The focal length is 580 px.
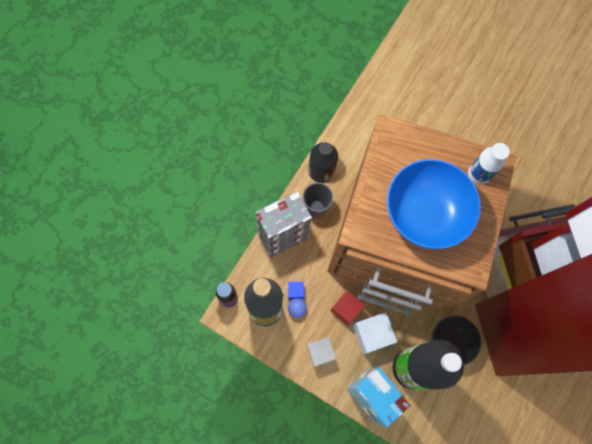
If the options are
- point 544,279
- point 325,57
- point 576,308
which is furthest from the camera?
point 325,57

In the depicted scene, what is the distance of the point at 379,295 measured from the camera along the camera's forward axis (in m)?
1.188

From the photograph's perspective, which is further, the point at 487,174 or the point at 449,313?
the point at 449,313

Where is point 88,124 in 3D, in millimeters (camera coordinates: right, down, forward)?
(-773, -363, 2170)

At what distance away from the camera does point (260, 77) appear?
7.365ft

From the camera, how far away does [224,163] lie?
2143 mm

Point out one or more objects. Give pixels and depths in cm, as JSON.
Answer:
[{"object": "bowl", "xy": [433, 203], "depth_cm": 110.4}, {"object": "box", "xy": [375, 333], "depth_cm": 124.5}]

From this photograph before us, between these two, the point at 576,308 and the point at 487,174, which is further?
the point at 487,174

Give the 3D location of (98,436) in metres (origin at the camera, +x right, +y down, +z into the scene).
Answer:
(-0.634, 0.688, 1.872)

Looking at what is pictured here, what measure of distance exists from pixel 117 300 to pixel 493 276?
1.277m

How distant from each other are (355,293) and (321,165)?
0.302 meters

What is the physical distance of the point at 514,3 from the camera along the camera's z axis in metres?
1.558

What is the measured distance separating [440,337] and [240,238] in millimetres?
944

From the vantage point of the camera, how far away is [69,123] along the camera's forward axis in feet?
7.116

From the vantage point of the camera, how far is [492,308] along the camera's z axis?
4.038 feet

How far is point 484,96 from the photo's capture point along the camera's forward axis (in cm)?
147.8

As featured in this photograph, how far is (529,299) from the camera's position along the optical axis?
105.3cm

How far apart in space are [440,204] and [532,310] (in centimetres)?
25.0
